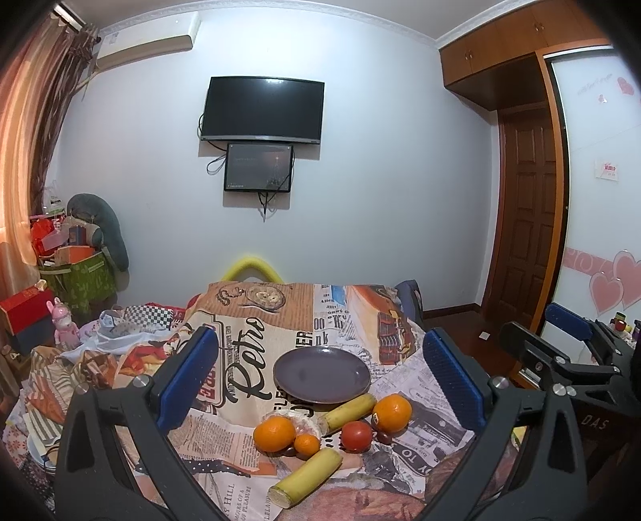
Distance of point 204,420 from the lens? Approximately 11.5 inches.
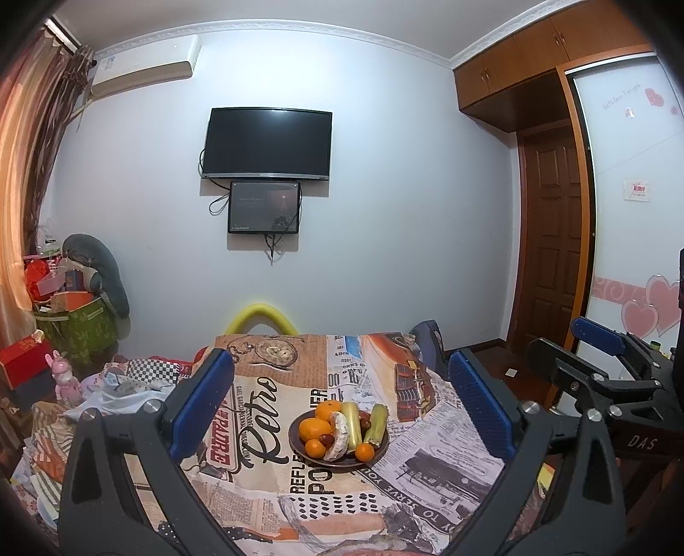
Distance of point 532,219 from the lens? Approximately 70.5 inches.
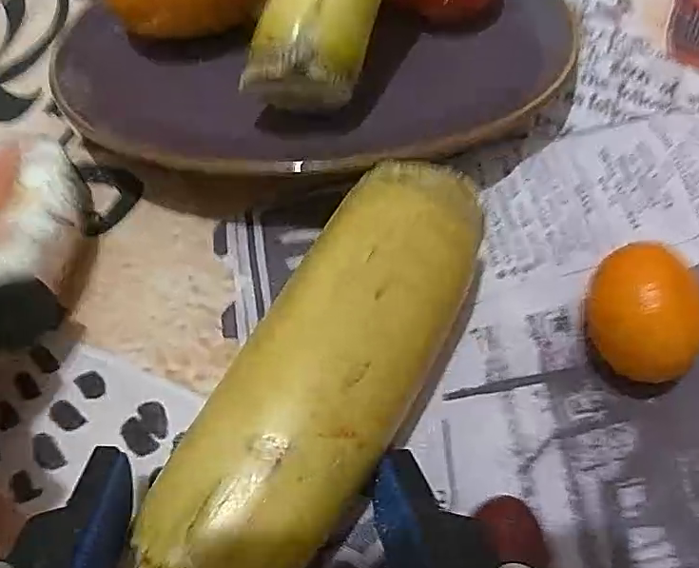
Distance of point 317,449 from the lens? Approximately 4.0 inches.
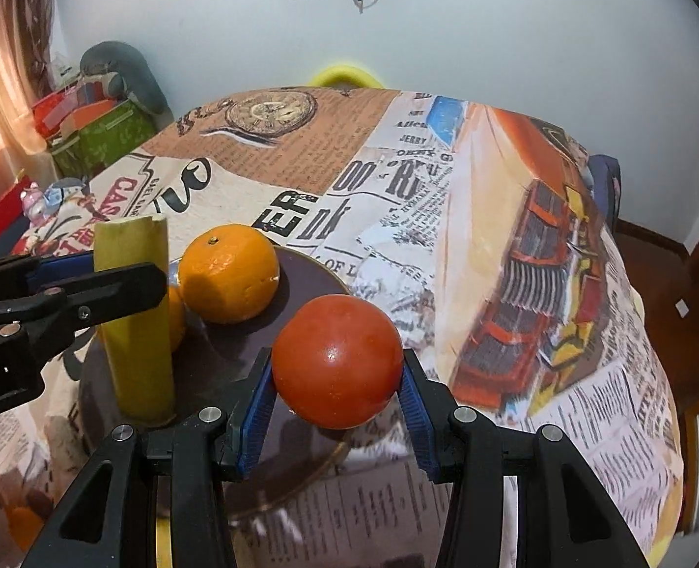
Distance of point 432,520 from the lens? Approximately 4.4 inches.
